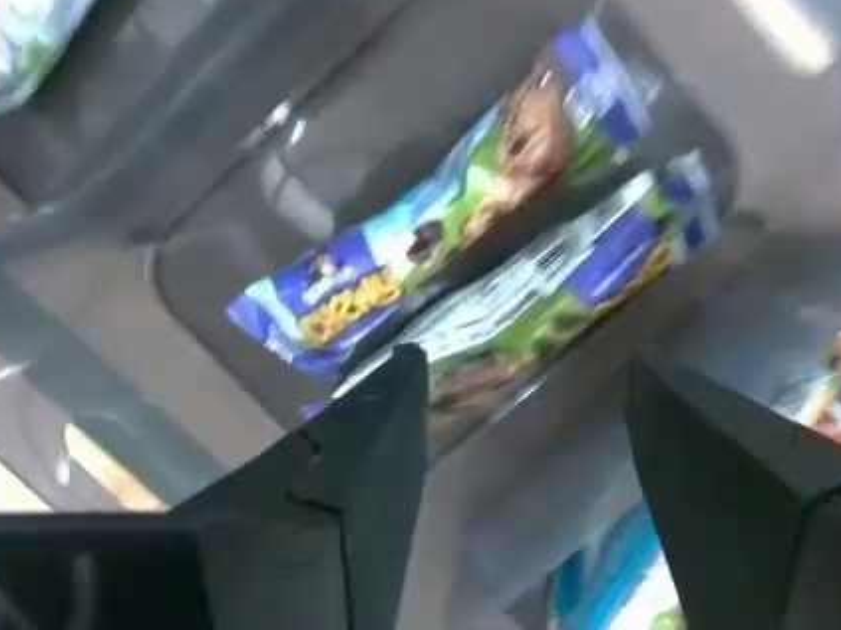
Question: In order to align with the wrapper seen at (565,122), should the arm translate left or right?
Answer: Right.

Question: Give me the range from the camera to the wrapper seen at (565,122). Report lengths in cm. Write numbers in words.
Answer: Eighteen centimetres.

